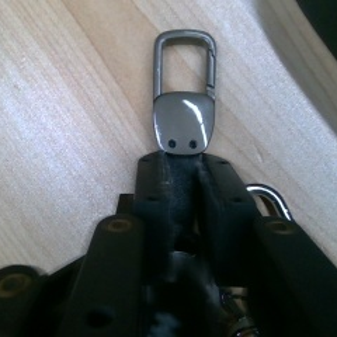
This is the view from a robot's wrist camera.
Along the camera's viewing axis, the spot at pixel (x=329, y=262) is 6 cm out.
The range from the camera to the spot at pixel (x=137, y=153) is 11 cm.
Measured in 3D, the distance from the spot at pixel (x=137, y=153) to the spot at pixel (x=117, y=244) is 5 cm.
